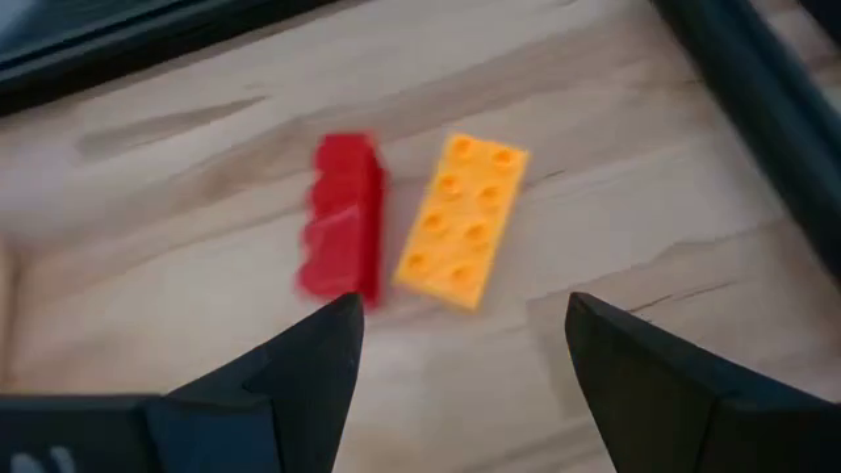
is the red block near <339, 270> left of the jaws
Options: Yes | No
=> Yes
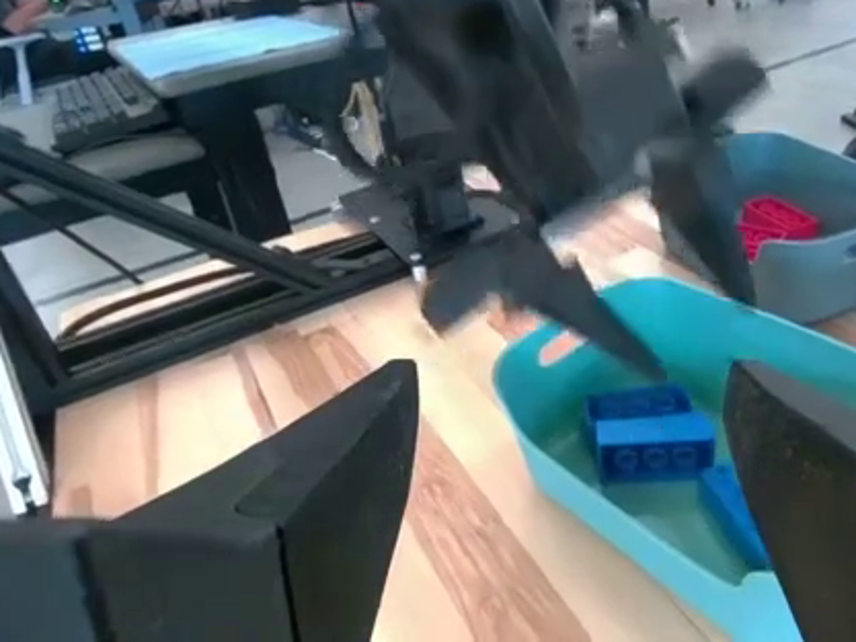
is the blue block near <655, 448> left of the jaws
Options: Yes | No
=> No
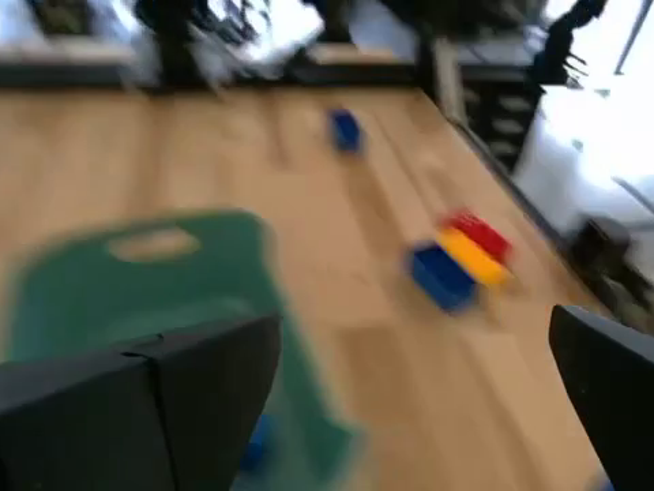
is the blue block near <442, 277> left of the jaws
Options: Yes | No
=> No
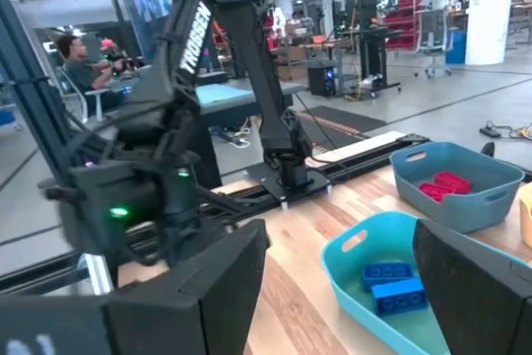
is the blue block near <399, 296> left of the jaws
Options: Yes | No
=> No
